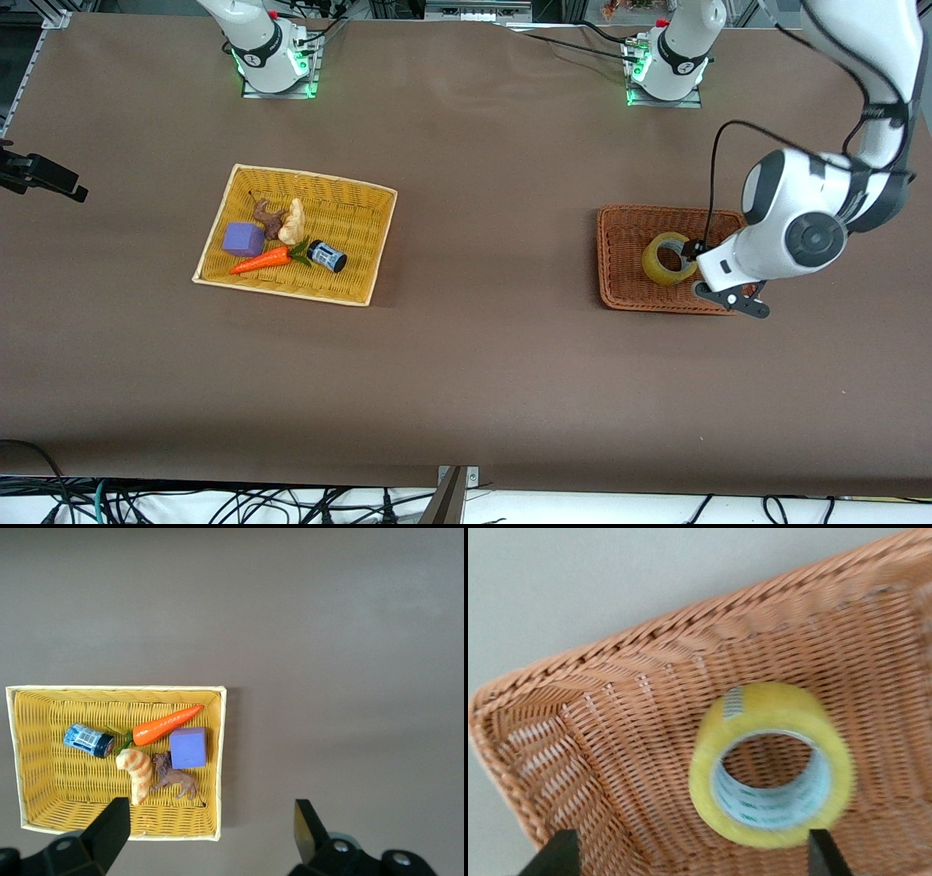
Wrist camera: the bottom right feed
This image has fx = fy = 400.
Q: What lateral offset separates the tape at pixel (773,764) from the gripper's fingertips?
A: Right 2.1in
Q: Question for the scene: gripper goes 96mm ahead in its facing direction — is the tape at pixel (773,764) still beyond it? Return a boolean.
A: True
